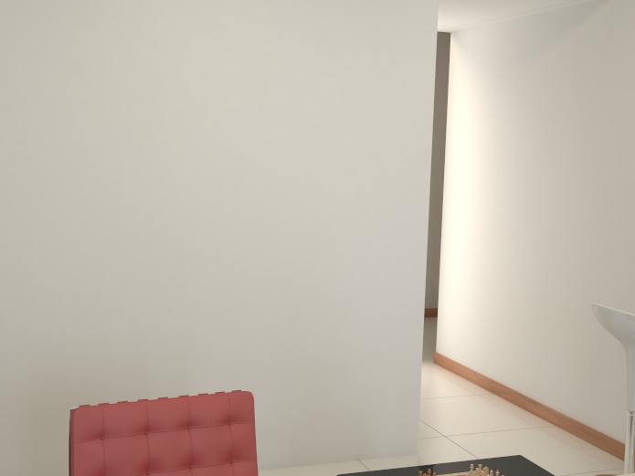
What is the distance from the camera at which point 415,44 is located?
456 centimetres

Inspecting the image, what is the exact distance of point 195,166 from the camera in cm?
417

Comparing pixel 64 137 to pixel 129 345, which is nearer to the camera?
pixel 64 137

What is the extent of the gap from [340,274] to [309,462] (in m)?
1.06

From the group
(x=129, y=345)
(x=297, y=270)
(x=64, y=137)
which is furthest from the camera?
(x=297, y=270)

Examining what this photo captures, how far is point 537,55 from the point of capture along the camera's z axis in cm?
562

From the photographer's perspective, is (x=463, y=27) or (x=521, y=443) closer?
(x=521, y=443)

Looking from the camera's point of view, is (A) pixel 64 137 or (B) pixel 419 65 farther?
(B) pixel 419 65

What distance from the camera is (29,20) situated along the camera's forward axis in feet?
12.4

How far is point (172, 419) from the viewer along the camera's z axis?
119 inches

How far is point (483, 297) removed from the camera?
20.6 feet

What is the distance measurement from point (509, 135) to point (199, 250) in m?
2.77

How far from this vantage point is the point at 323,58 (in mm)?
4364

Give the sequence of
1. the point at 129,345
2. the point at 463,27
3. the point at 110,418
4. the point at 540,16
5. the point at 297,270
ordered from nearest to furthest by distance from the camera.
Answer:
1. the point at 110,418
2. the point at 129,345
3. the point at 297,270
4. the point at 540,16
5. the point at 463,27

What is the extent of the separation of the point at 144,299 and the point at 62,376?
549mm

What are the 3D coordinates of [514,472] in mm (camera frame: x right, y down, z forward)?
(836, 993, 3581)

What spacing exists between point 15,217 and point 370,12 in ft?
7.16

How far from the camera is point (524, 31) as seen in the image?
5.74 m

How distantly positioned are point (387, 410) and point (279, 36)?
2.21m

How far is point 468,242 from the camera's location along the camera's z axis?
646 centimetres

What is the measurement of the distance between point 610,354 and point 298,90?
2.50m

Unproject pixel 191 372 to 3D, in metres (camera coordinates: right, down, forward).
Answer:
(-0.66, 0.70, 4.29)

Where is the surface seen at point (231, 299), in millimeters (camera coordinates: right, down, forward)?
(-458, 324, 4327)
